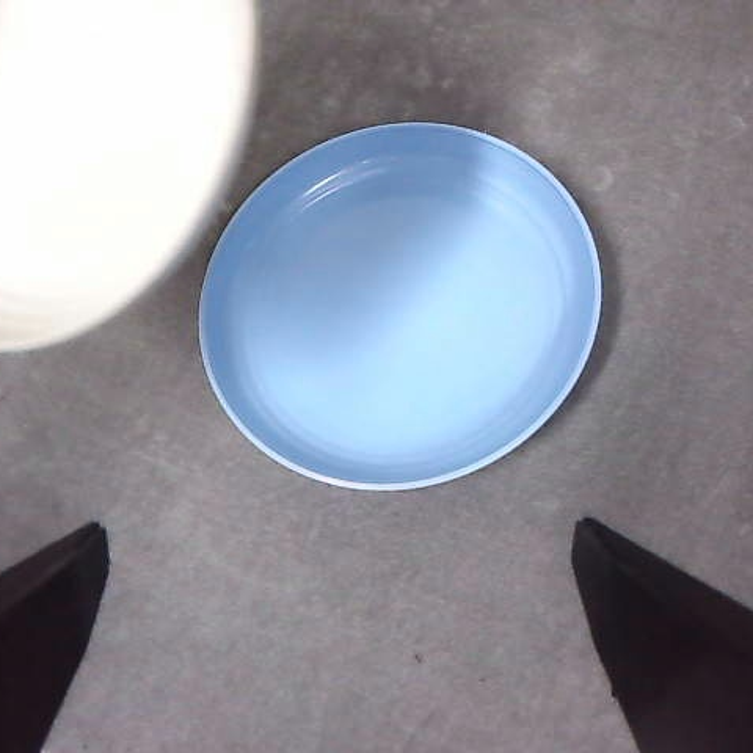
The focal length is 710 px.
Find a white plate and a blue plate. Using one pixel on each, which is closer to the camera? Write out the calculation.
White plate: pixel (30, 157), depth ≈ 30.3 cm
Blue plate: pixel (402, 306), depth ≈ 37.1 cm
Depths: 30.3 < 37.1
Closer to the camera: white plate
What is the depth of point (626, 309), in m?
0.350
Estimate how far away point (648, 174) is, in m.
0.371
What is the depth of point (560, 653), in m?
0.303
